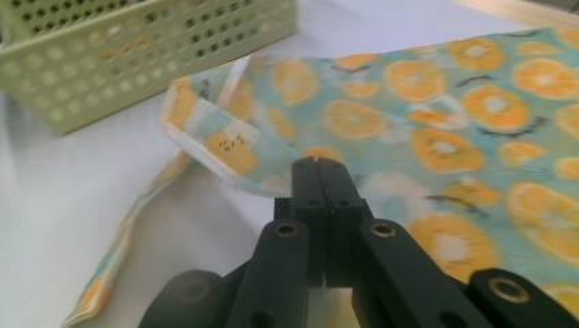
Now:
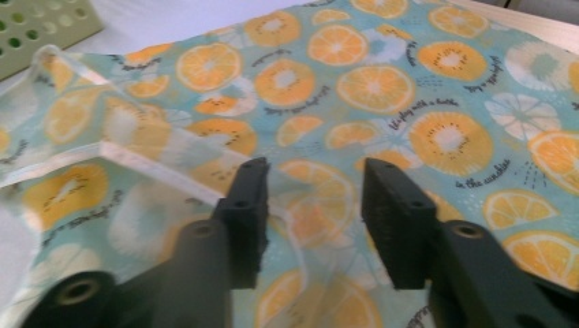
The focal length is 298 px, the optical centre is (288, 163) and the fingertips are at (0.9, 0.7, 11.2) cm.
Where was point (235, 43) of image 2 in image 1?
[438, 62]
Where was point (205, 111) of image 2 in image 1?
[418, 120]
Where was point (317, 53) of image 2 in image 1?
[525, 84]
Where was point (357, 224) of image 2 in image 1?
out of view
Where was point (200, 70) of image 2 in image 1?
[405, 82]
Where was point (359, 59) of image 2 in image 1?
[574, 95]
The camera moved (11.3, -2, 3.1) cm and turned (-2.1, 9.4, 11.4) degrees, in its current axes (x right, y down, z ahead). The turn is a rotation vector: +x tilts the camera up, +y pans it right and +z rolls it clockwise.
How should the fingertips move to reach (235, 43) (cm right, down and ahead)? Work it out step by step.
Match in image 1: (438, 62)
Lens distortion: small
With the camera's turn undone = (438, 62) rotated by (2.1, -9.4, -11.4) degrees = (361, 34)
Shift in x = 361 - 235 = 126 px
Pixels from centre = 361 - 288 = 73 px
Depth = (focal length * move right - pixels from centre * move ahead) / shift = (298 * 11.3 - 73 * 3.1) / 126 = (3367.4 - 226.3) / 126 = 3141.1 / 126 = 24.9 cm
Right of the camera = (x - centre x) * depth / focal length = (235 - 288) * 24.9 / 298 = -4.4 cm
Down from the camera = (y - centre y) * depth / focal length = (43 - 163) * 24.9 / 298 = -10.0 cm
Offset = (right, down, depth) - fingertips = (-4.4, -10.0, 24.9) - (0.9, 0.7, 11.2) = (-5.3, -10.7, 13.7) cm
Is that point where the fingertips would close? no
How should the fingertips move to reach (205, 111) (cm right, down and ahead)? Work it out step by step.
Match in image 1: (418, 120)
Lens distortion: small
With the camera's turn undone = (418, 120) rotated by (2.1, -9.4, -11.4) degrees = (353, 92)
Shift in x = 353 - 205 = 148 px
Pixels from centre = 353 - 288 = 65 px
Depth = (focal length * move right - pixels from centre * move ahead) / shift = (298 * 11.3 - 65 * 3.1) / 148 = (3367.4 - 201.5) / 148 = 3165.9 / 148 = 21.4 cm
Right of the camera = (x - centre x) * depth / focal length = (205 - 288) * 21.4 / 298 = -6.0 cm
Down from the camera = (y - centre y) * depth / focal length = (111 - 163) * 21.4 / 298 = -3.7 cm
Offset = (right, down, depth) - fingertips = (-6.0, -3.7, 21.4) - (0.9, 0.7, 11.2) = (-6.9, -4.4, 10.2) cm
Is that point where the fingertips would close? no
